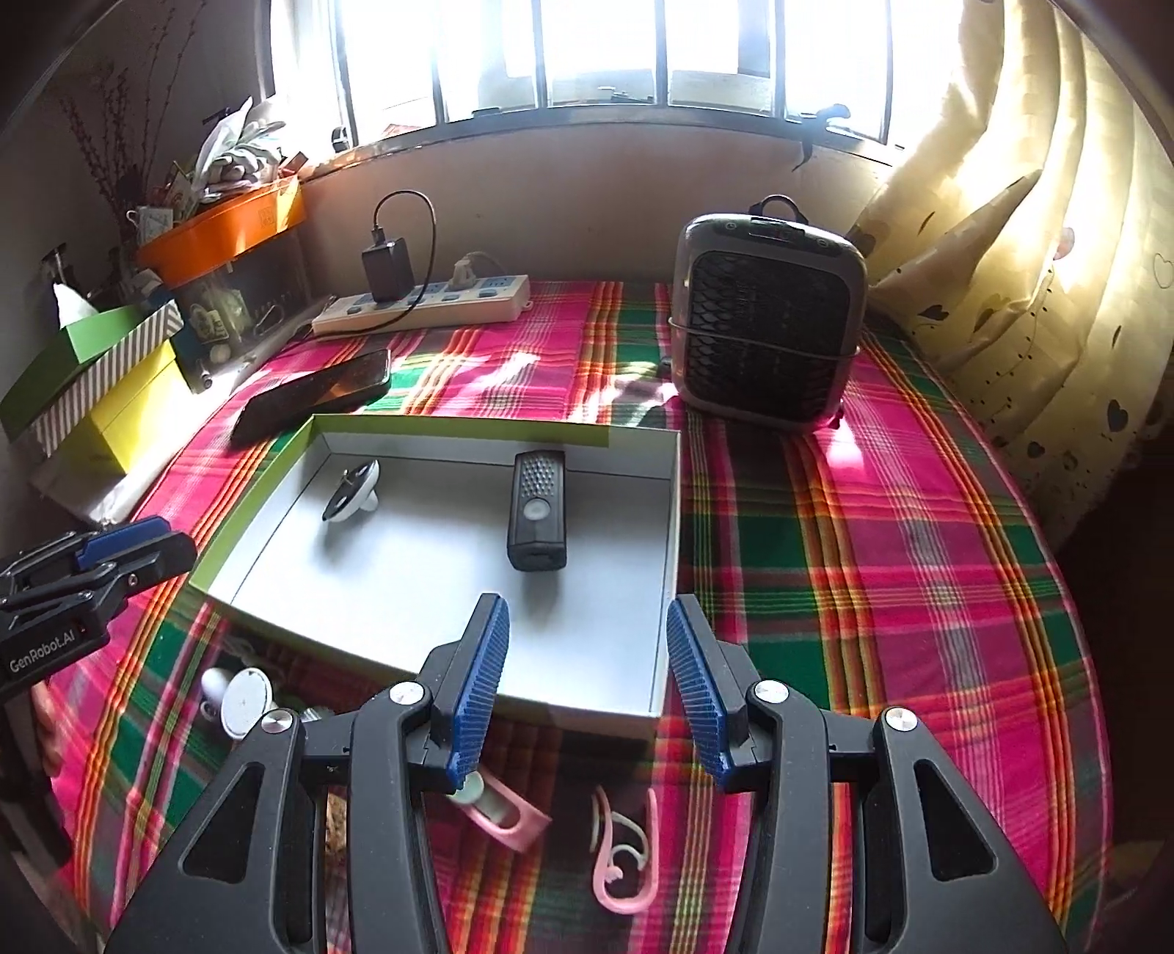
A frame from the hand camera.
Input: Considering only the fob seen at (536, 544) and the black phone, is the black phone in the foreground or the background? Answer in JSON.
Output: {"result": "the background"}
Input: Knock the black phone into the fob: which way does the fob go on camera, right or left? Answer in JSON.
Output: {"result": "right"}
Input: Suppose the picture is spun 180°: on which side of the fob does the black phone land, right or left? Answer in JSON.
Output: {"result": "right"}
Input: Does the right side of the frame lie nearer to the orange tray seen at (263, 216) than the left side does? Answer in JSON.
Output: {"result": "no"}
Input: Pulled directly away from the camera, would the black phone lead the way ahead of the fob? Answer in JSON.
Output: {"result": "yes"}
